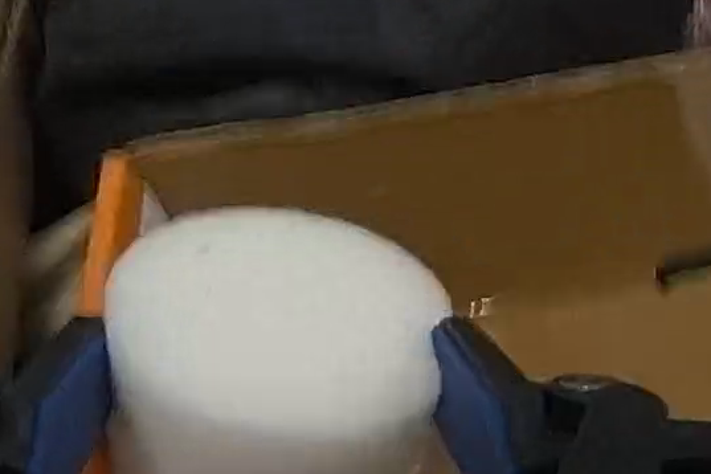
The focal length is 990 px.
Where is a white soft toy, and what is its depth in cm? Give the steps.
Location: (272, 340)
Endpoints: (111, 359), (435, 407)
Apparent span = √((435 - 111)² + (407 - 359)²) = 328 px
Actual span ≈ 4.6 cm
Distance = focal length × actual span / apparent span = 990 × 4.6 / 328 = 13.9 cm
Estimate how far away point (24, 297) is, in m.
0.278
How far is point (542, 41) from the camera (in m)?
0.254
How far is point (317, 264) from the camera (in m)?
0.149
